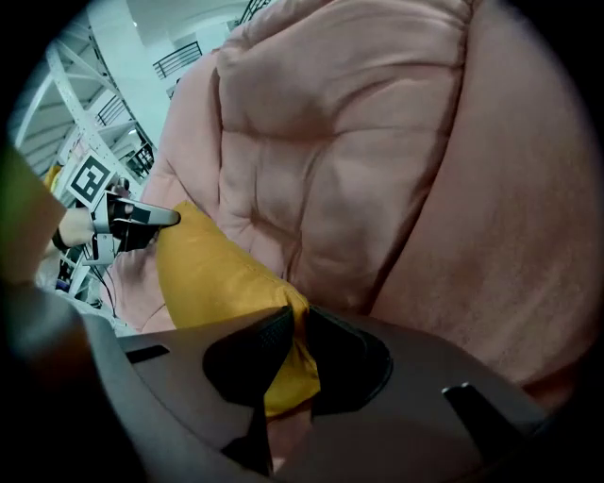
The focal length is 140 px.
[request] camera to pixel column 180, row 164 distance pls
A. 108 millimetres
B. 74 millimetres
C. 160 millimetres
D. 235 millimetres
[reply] D
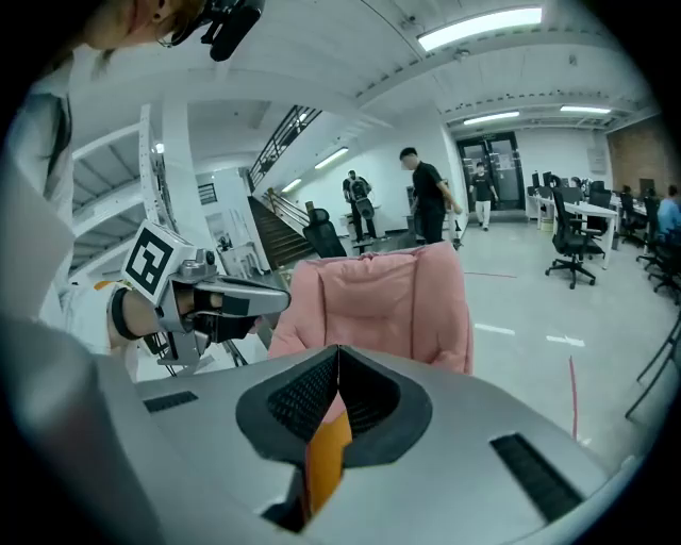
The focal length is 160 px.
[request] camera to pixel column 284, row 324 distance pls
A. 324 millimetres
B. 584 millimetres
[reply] B
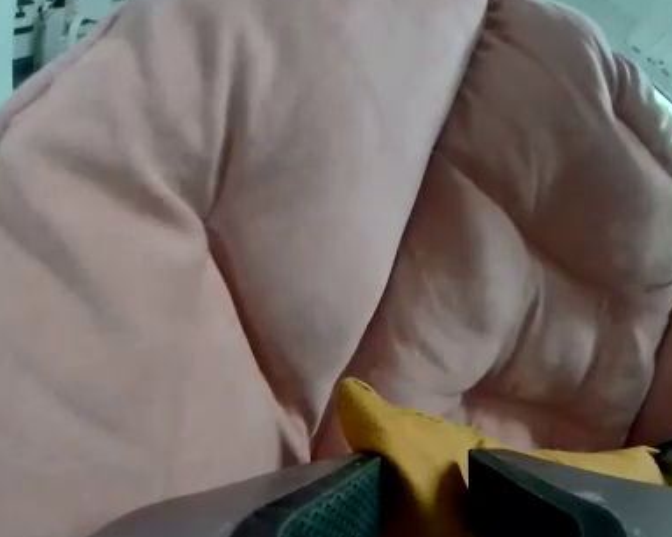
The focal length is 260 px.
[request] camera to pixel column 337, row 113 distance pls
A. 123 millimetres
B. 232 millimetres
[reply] A
